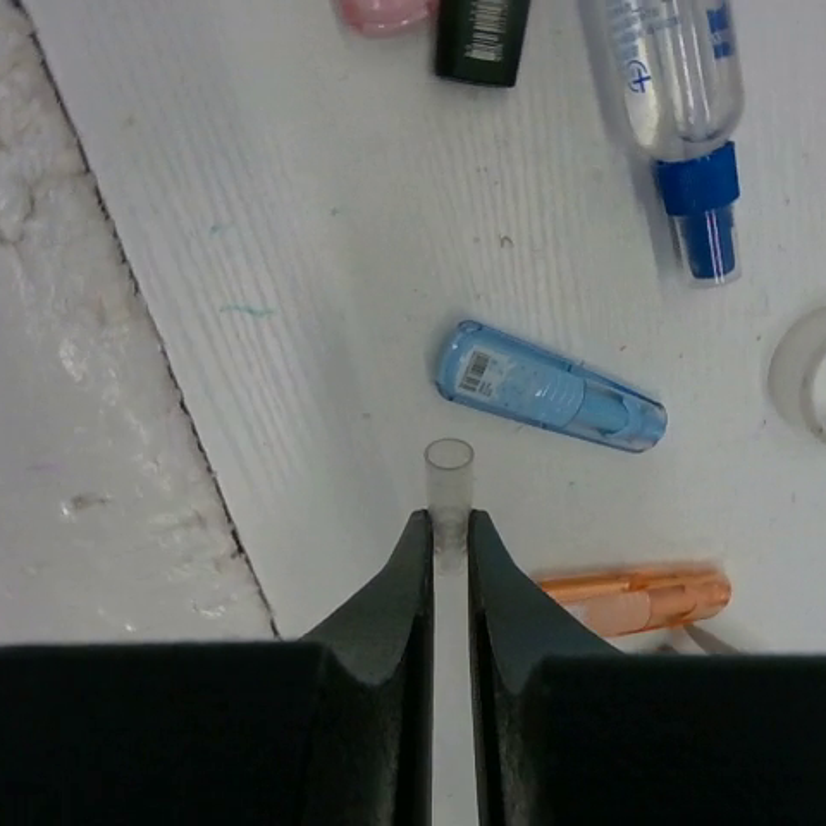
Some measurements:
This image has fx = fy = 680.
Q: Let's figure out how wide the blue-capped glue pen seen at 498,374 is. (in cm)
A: 2.4cm.
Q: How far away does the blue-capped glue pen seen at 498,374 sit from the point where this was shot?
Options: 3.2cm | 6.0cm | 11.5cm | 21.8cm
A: 21.8cm
